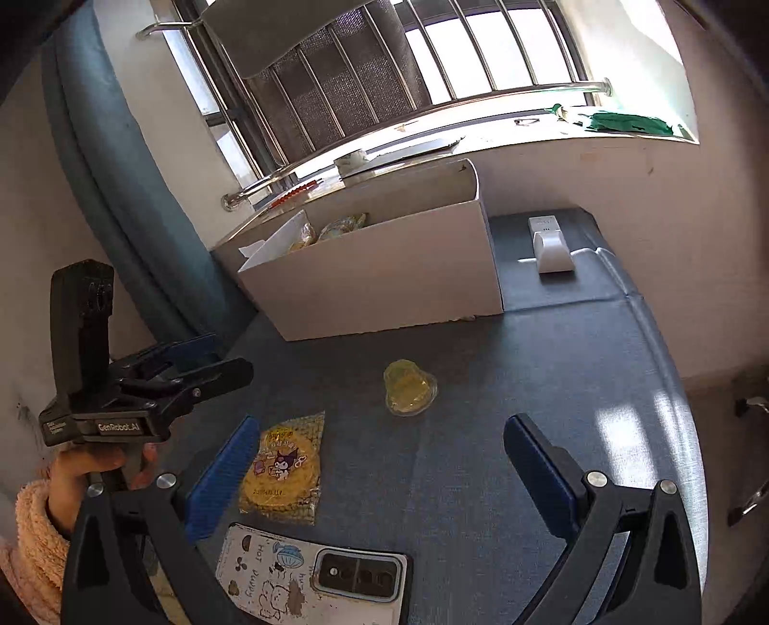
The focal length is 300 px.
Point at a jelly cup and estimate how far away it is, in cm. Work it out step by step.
Location: (410, 388)
Endpoints: (408, 360), (413, 415)
Apparent size = √((413 - 408)² + (415 - 360)²) = 55 px
Physical size ≈ 4.7 cm
Distance from the camera = focal length × physical size / apparent size = 300 × 4.7 / 55 = 25.6 cm
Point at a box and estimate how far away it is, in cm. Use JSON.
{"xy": [385, 284], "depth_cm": 28.8}
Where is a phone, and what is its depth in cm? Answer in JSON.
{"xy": [308, 572], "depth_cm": 14.8}
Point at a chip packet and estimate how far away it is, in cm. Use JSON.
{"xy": [284, 469], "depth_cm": 21.7}
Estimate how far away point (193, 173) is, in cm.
69.4
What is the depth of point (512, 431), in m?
0.099
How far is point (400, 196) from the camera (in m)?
0.410
